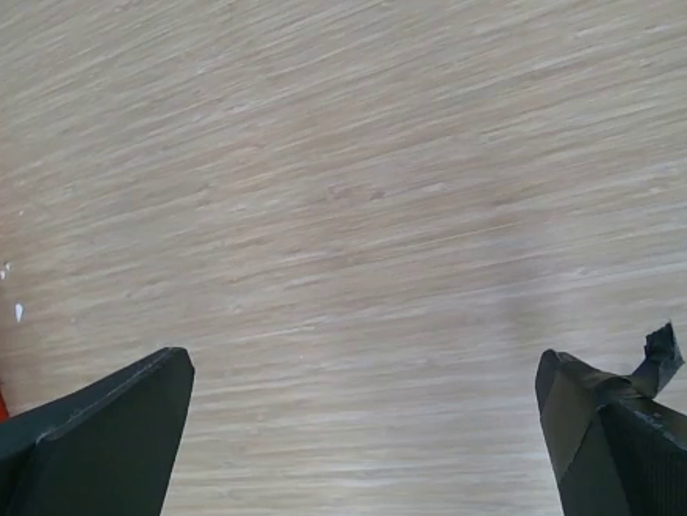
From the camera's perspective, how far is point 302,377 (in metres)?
0.426

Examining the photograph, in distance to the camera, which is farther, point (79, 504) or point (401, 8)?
point (401, 8)

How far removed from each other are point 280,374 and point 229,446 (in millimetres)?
72

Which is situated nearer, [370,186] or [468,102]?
[468,102]

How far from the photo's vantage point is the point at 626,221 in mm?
334

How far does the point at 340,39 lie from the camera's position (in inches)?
16.69

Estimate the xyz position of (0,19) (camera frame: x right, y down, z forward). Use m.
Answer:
(-0.320, -0.222, 0.593)

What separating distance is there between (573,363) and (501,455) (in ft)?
0.835

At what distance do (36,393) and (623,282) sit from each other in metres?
0.493

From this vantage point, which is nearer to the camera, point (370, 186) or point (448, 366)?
point (448, 366)

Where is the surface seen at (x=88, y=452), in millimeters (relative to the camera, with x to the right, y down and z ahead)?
(-40, 31, 97)

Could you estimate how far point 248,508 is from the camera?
44.2cm

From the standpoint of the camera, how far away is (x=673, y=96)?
0.326m

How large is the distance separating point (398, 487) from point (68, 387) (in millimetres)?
310

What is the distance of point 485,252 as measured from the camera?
37.1 centimetres

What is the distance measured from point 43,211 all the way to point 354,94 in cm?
31.5

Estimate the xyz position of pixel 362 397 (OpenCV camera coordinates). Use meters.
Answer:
(0.013, 0.093, 0.405)

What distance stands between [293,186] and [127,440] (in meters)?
0.334

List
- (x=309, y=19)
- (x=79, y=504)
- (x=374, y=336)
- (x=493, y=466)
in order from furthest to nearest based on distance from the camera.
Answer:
(x=309, y=19), (x=374, y=336), (x=493, y=466), (x=79, y=504)

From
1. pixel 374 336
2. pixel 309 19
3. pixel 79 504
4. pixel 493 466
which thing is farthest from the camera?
pixel 309 19

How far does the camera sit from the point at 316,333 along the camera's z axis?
422 millimetres

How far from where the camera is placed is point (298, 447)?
1.395 ft

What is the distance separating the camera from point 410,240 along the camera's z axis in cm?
39.3
